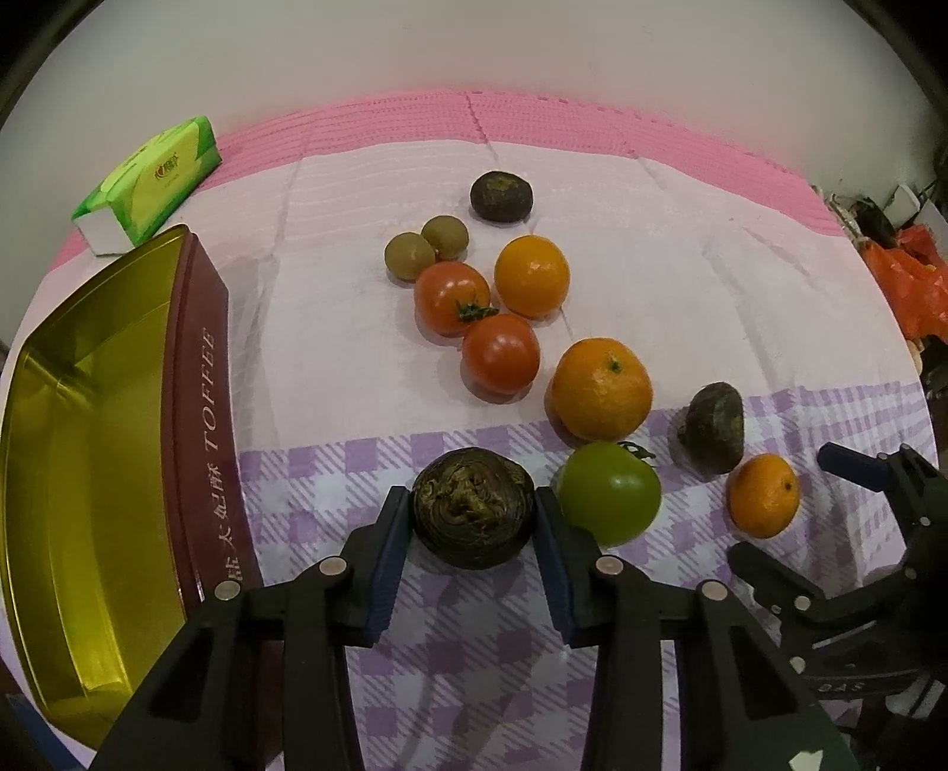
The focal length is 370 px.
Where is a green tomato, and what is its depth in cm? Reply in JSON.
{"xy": [611, 493], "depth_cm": 10.6}
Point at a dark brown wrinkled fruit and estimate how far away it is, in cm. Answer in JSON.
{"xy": [474, 525], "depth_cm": 10.1}
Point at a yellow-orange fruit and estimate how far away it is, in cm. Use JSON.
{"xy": [532, 276], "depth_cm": 14.7}
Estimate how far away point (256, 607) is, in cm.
6.3
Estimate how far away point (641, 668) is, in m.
0.04
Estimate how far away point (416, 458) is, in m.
0.14
